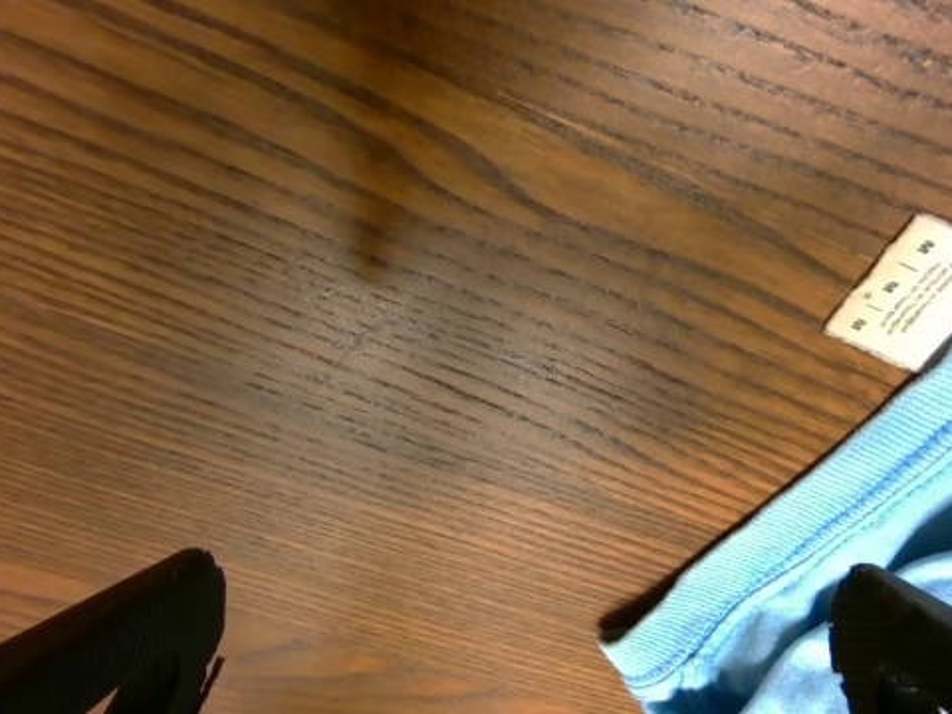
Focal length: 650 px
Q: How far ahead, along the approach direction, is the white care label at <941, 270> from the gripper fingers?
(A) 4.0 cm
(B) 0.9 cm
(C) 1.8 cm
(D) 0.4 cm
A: A
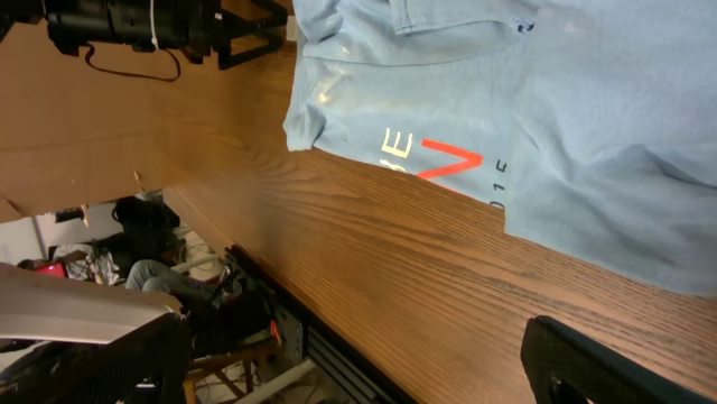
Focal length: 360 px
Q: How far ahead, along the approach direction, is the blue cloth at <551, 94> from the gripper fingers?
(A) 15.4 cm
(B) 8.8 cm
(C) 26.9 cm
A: A
